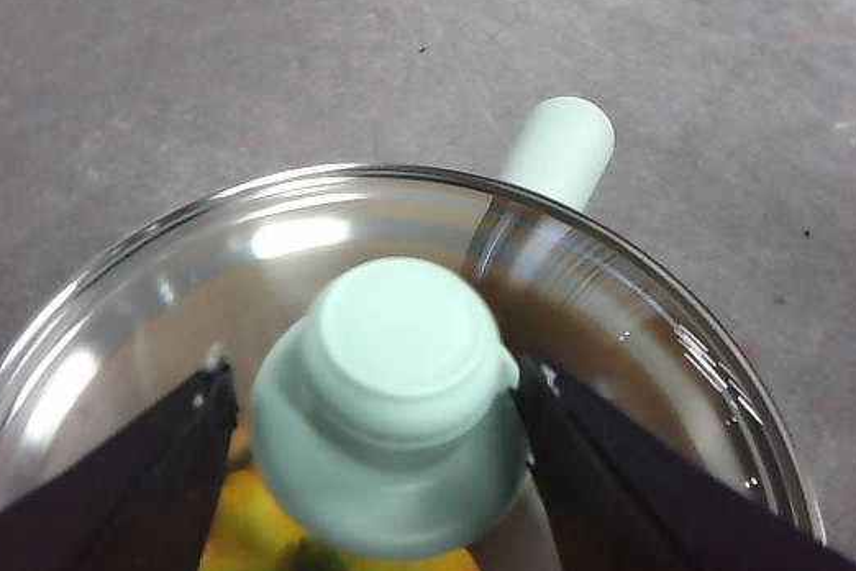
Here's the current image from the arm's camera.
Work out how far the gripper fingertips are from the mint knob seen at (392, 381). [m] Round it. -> 0.02 metres
